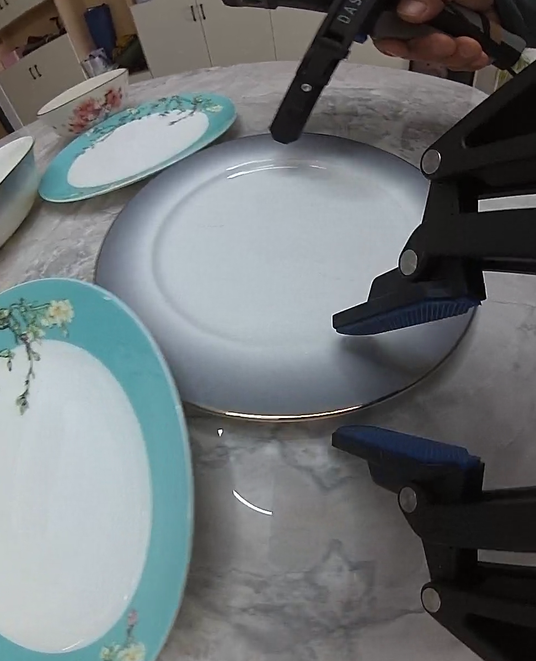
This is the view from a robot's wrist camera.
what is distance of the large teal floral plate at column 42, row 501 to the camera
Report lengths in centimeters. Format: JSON {"value_cm": 12.2}
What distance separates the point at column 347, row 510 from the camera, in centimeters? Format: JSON {"value_cm": 11.3}
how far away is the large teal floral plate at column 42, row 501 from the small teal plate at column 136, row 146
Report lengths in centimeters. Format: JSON {"value_cm": 29.7}
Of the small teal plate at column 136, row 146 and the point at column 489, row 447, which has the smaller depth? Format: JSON {"value": "point at column 489, row 447"}
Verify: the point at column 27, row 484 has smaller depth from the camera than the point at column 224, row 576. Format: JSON {"value": false}
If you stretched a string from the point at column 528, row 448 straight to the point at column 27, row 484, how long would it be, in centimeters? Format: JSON {"value_cm": 24.2}
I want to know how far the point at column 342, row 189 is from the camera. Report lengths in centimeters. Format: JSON {"value_cm": 19.1}
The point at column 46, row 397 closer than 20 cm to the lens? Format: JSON {"value": true}
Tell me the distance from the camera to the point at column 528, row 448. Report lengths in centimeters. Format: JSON {"value_cm": 11.4}
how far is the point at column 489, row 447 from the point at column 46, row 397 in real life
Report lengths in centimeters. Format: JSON {"value_cm": 21.4}
